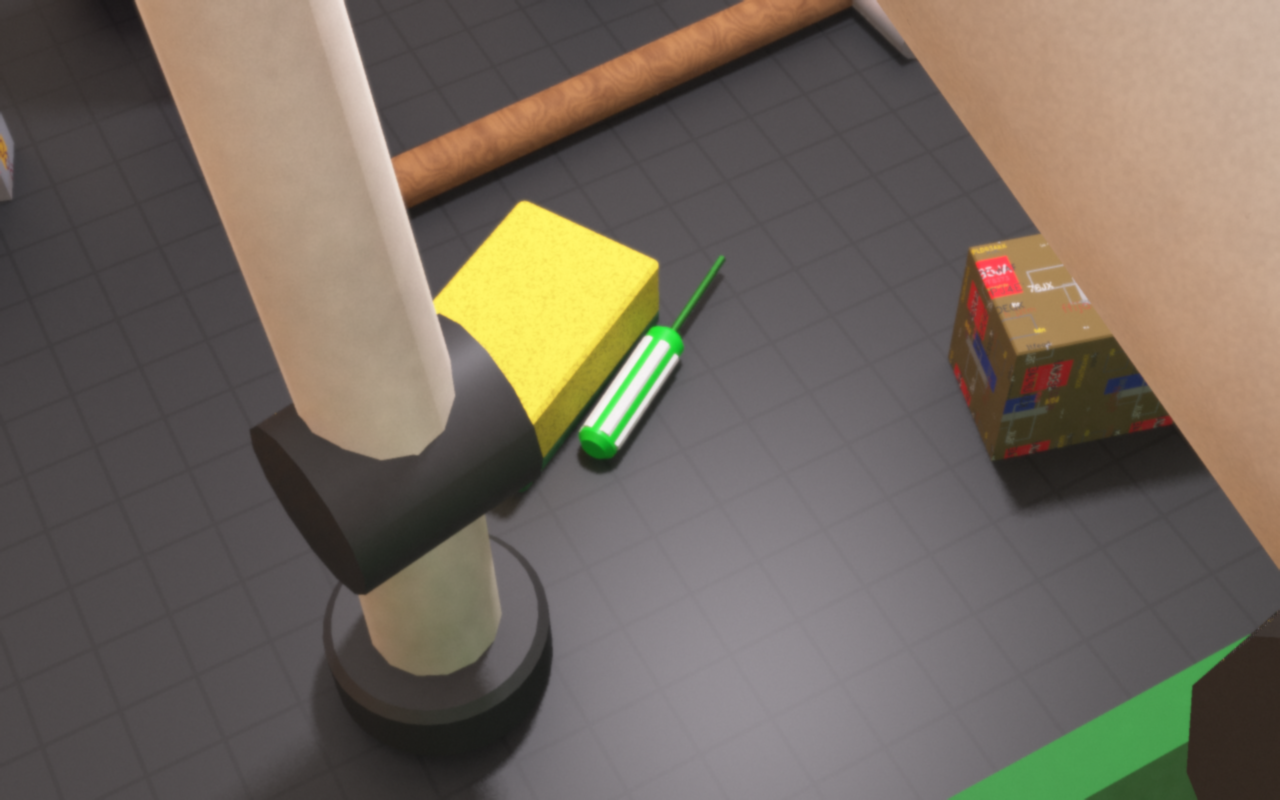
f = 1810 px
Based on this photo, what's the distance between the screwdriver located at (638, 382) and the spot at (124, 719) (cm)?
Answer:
As the crow flies, the screwdriver located at (638, 382) to the spot at (124, 719) is 25.3 centimeters.
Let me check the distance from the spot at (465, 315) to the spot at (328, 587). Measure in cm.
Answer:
The vector from the spot at (465, 315) to the spot at (328, 587) has a length of 13.0 centimeters.
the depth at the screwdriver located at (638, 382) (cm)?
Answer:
Seen from the camera, the screwdriver located at (638, 382) lies at a depth of 78.4 centimeters.
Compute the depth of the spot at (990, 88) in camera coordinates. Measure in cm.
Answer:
The spot at (990, 88) lies at roughly 17.7 centimeters from the camera.
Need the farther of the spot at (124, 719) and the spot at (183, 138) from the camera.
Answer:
Between the spot at (124, 719) and the spot at (183, 138), the greater distance from the camera belongs to the spot at (183, 138).
